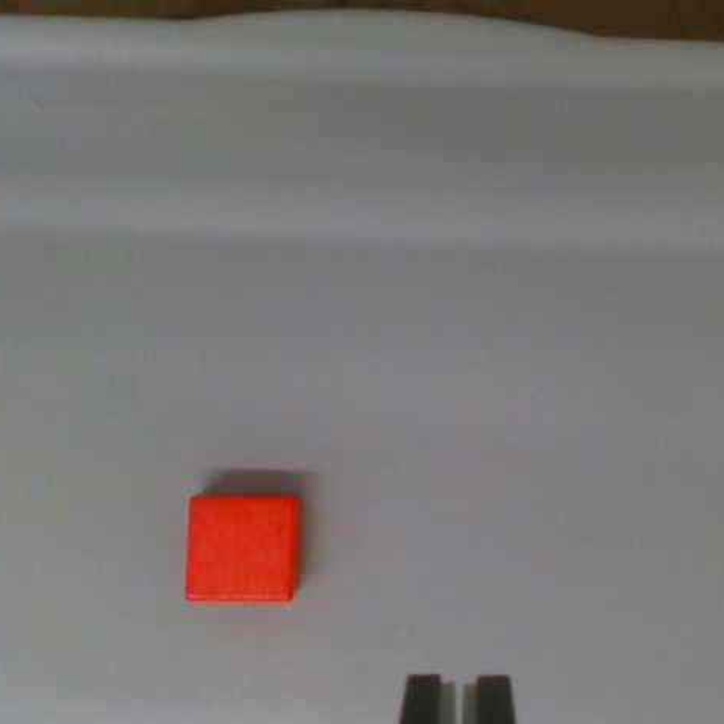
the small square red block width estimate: 4.7 cm
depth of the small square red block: 40.5 cm
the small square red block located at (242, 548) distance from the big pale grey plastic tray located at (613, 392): 17.8 cm
